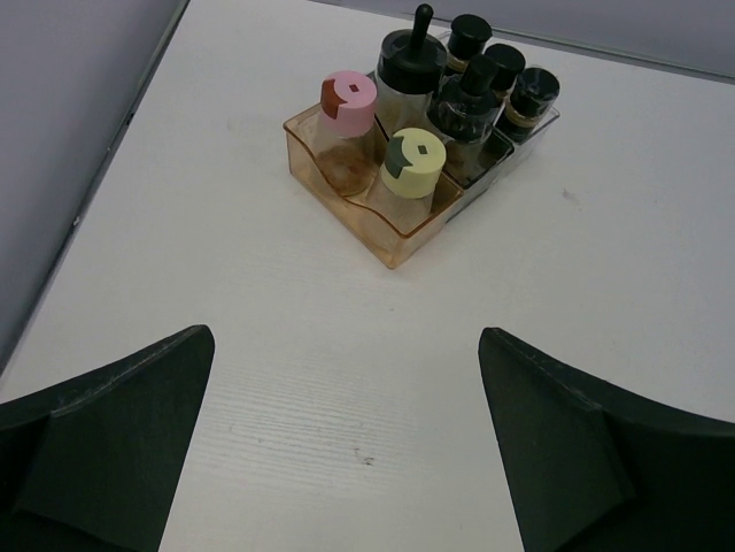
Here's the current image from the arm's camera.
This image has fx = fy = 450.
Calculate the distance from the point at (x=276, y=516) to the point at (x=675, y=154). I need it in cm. 58.5
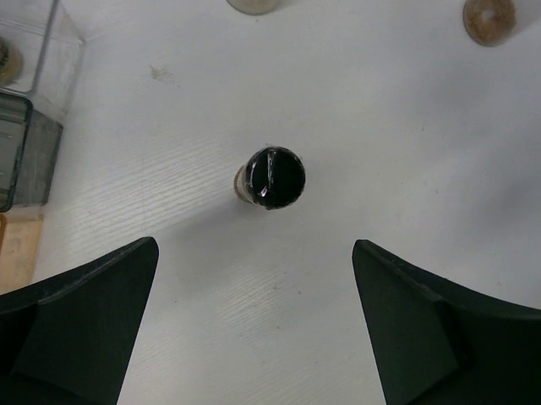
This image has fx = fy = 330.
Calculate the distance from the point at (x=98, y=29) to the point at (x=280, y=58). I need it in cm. 16.6
